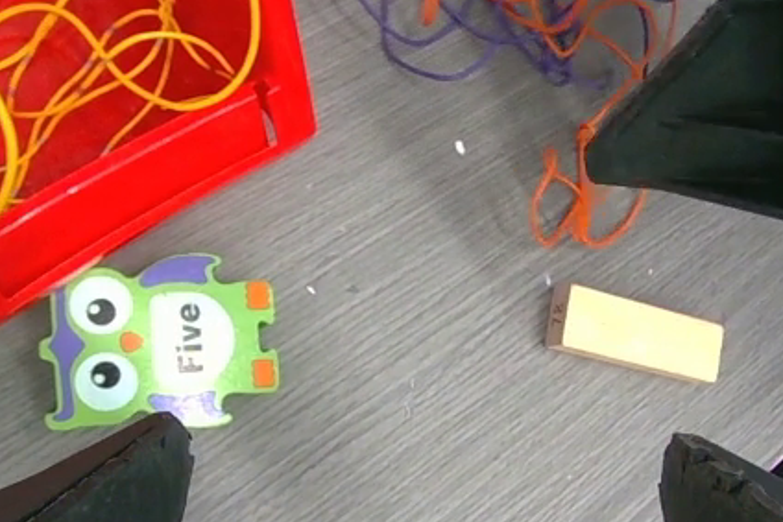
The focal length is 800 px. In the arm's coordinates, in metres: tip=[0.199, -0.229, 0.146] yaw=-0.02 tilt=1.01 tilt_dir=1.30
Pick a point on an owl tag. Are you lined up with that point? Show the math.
Owl tag: pixel (154, 349)
Spot straight below the gripper: (282, 432)
Error right in the image ~ -0.044 m
Error up in the image ~ 0.025 m
Image right, in the arm's axes = (cos(yaw), sin(yaw)) = (cos(-0.02), sin(-0.02)) = (1.000, -0.020)
Image up, in the arm's axes = (-sin(yaw), cos(yaw)) = (0.020, 1.000)
Move = error right * image right + error up * image up = -0.044 * (1.000, -0.020) + 0.025 * (0.020, 1.000) = (-0.043, 0.026) m
Goal = tip + move = (0.199, -0.229) + (-0.043, 0.026) = (0.156, -0.203) m
Distance to move = sqrt((-0.043)**2 + 0.026**2) = 0.050 m
Lined up (within 0.02 m)? 0.050 >= 0.02, so no
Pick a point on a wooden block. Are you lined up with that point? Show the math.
Wooden block: pixel (632, 334)
Spot straight below the gripper: (282, 432)
Error right in the image ~ 0.134 m
Error up in the image ~ 0.038 m
Image right, in the arm's axes = (cos(yaw), sin(yaw)) = (cos(-0.02), sin(-0.02)) = (1.000, -0.020)
Image up, in the arm's axes = (-sin(yaw), cos(yaw)) = (0.020, 1.000)
Move = error right * image right + error up * image up = 0.134 * (1.000, -0.020) + 0.038 * (0.020, 1.000) = (0.135, 0.035) m
Goal = tip + move = (0.199, -0.229) + (0.135, 0.035) = (0.334, -0.194) m
Distance to move = sqrt(0.135**2 + 0.035**2) = 0.139 m
Lined up (within 0.02 m)? 0.139 >= 0.02, so no
